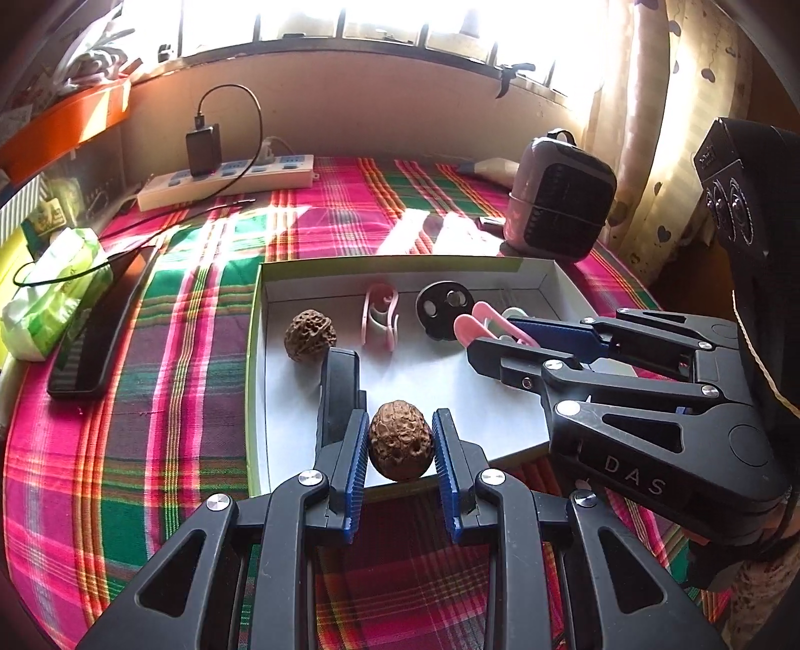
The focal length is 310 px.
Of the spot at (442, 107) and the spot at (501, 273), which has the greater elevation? The one that's higher is the spot at (442, 107).
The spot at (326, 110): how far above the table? Measured up from the table, the spot at (326, 110) is at 7.8 cm.
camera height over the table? The camera is 15.5 cm above the table.
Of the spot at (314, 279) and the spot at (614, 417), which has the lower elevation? Of the spot at (314, 279) and the spot at (614, 417), the spot at (314, 279) is lower.
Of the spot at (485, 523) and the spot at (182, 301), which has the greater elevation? The one that's higher is the spot at (485, 523).
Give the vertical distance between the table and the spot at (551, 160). Relative to the table, the height of the spot at (551, 160) is 11.3 cm.
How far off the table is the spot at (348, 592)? Relative to the table, the height of the spot at (348, 592) is 0.0 cm.
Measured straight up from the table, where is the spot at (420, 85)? Measured up from the table, the spot at (420, 85) is at 14.0 cm.
